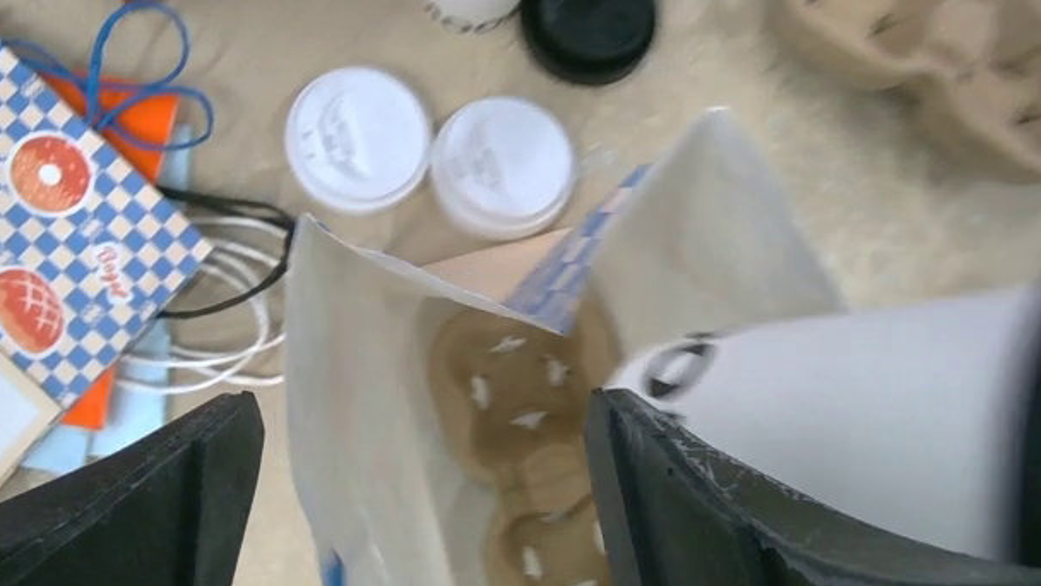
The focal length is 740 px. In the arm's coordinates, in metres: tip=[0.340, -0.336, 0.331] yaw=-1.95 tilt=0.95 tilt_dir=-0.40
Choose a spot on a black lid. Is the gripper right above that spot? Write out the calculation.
Black lid: pixel (588, 9)
Where the gripper would land: (433, 380)
Offset right in the image: about 0.095 m
Offset up in the image: about 0.229 m
Image right, in the arm's axes = (cos(yaw), sin(yaw)) = (cos(-1.95), sin(-1.95)) = (-0.370, -0.929)
Image up, in the arm's axes = (-sin(yaw), cos(yaw)) = (0.929, -0.370)
Move = offset right * image right + offset up * image up = 0.095 * (-0.370, -0.929) + 0.229 * (0.929, -0.370) = (0.178, -0.173) m
Goal = tip + move = (0.340, -0.336) + (0.178, -0.173) = (0.518, -0.509) m
Distance to move = sqrt(0.178^2 + (-0.173)^2) = 0.248 m
Lined up (within 0.02 m)? 0.248 >= 0.02, so no
